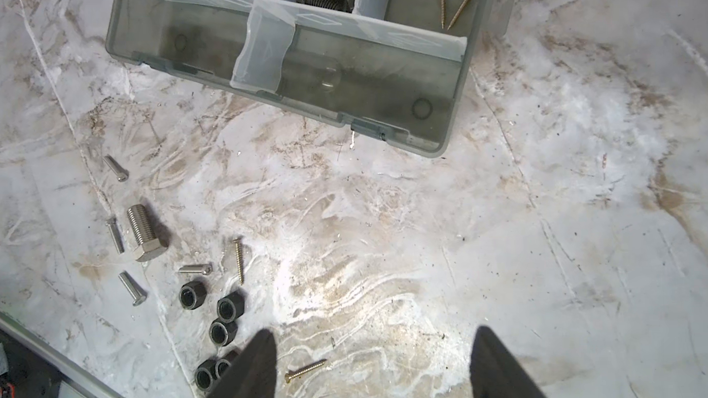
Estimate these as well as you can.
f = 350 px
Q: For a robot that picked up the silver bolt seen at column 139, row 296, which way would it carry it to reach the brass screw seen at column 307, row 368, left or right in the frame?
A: Right.
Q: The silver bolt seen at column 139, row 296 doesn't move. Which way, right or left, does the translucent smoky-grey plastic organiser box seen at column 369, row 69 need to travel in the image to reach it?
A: Left.
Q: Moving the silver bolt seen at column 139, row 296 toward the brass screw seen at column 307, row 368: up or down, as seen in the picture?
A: Down.
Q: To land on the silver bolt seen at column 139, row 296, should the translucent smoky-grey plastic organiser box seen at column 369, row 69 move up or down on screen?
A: Down.
